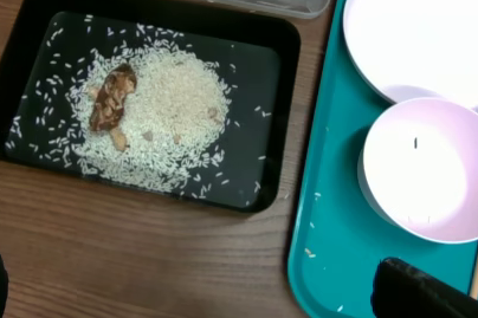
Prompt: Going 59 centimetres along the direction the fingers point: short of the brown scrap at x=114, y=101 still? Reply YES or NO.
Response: NO

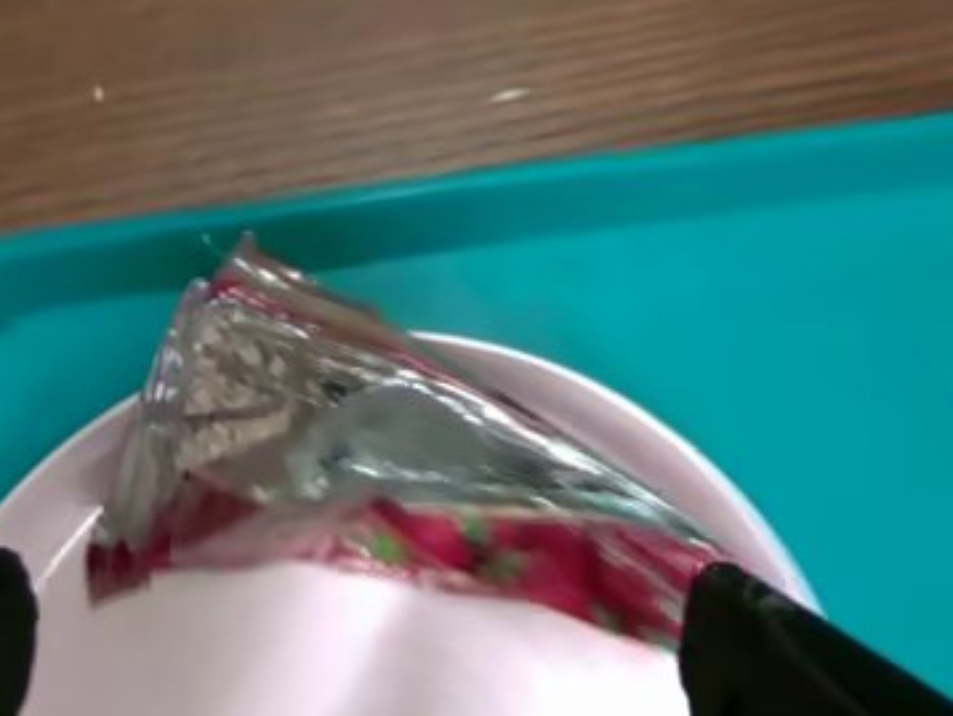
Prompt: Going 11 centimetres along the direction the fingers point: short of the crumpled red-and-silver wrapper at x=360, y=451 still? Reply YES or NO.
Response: NO

